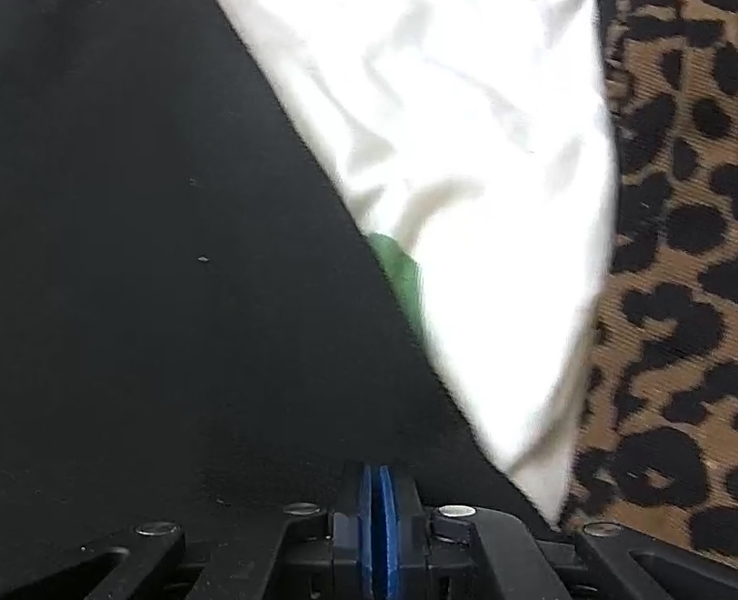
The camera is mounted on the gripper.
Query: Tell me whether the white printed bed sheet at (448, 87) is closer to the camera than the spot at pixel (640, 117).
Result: Nope.
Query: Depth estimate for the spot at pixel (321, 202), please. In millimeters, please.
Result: Close to 213 millimeters.
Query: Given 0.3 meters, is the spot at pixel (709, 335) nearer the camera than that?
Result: Yep.
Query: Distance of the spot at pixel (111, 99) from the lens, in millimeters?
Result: About 253 millimeters.
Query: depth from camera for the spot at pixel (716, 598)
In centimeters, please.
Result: Close to 7.1 centimeters.
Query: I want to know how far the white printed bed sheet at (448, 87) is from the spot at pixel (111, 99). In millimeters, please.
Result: It comes to 136 millimeters.
